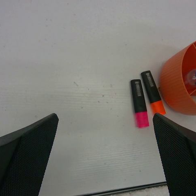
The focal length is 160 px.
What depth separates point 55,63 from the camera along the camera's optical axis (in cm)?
32.7

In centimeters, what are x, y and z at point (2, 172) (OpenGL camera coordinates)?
(-4.5, -3.5, -7.9)

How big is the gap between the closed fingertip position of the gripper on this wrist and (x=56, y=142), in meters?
0.185

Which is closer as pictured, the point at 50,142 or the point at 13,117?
the point at 50,142

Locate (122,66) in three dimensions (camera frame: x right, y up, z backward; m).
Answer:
(0.056, 0.071, -0.354)

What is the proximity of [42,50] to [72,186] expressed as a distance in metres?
0.267

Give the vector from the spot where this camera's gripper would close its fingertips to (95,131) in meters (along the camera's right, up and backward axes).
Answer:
(-0.009, -0.041, -0.172)

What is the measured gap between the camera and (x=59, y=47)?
334 mm

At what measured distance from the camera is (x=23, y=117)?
0.985 ft

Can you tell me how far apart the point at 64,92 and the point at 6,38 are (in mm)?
148

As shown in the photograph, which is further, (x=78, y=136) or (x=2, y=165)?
(x=78, y=136)

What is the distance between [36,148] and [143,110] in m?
0.257

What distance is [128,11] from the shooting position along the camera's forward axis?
0.382 meters

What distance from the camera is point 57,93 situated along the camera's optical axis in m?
0.318

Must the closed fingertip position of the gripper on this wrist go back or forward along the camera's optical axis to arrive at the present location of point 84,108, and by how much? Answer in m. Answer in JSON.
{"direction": "forward", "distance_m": 0.175}

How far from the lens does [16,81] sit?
30.8 centimetres

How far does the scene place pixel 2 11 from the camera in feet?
1.065

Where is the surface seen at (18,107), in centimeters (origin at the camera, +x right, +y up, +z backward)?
(-14.4, -1.8, -30.1)

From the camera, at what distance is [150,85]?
13.59 inches

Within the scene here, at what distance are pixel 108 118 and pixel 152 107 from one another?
4.06 inches

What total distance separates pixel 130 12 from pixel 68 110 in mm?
278

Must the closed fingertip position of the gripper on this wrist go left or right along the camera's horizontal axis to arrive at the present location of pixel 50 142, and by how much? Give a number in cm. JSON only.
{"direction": "left", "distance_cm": 4.5}

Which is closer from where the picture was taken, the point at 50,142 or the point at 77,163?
the point at 50,142

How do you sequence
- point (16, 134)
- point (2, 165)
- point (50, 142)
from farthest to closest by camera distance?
point (50, 142) → point (16, 134) → point (2, 165)

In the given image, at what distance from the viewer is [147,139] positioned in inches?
13.26

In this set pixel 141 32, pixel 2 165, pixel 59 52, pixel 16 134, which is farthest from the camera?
pixel 141 32

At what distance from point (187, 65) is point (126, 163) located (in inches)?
9.48
